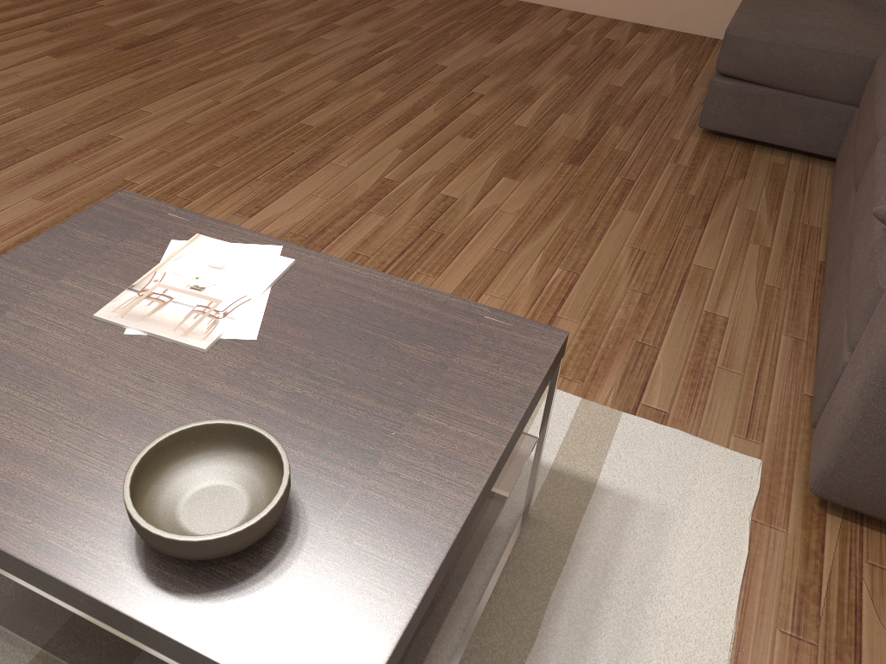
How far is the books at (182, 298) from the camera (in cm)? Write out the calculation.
Edges: (96, 313), (258, 335)
Actual span ≈ 32.5 cm
Span in pixels = sqrt((258 - 96)^2 + (335 - 313)^2) = 163 px
Focal length ≈ 770 px
Depth = focal length * actual span / span in pixels = 770 * 32.5 / 163 = 153.5 cm
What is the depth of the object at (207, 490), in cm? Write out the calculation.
Edges: (123, 489), (290, 489)
Actual span ≈ 23.3 cm
Span in pixels = 290 - 123 = 167 px
Depth = focal length * actual span / span in pixels = 770 * 23.3 / 167 = 107.4 cm
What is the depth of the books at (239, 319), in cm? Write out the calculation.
Edges: (125, 329), (257, 336)
Actual span ≈ 26.6 cm
Span in pixels = sqrt((257 - 125)^2 + (336 - 329)^2) = 132 px
Depth = focal length * actual span / span in pixels = 770 * 26.6 / 132 = 155.2 cm
